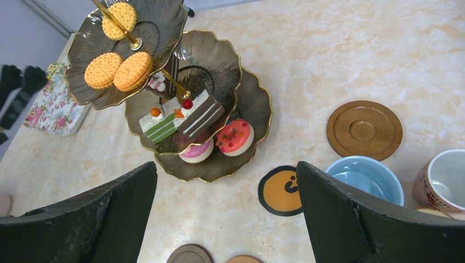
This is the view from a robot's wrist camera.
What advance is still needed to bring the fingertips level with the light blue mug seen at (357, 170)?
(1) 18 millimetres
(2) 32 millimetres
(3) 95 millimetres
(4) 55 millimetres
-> 3
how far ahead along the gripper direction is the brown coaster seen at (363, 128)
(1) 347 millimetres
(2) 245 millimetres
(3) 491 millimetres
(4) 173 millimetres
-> 4
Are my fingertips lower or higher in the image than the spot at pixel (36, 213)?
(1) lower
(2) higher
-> 2
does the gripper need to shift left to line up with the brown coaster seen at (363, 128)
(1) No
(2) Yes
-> 1
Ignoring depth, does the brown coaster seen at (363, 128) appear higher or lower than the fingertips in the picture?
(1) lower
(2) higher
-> 2
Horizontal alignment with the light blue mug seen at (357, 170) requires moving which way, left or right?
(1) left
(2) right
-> 2
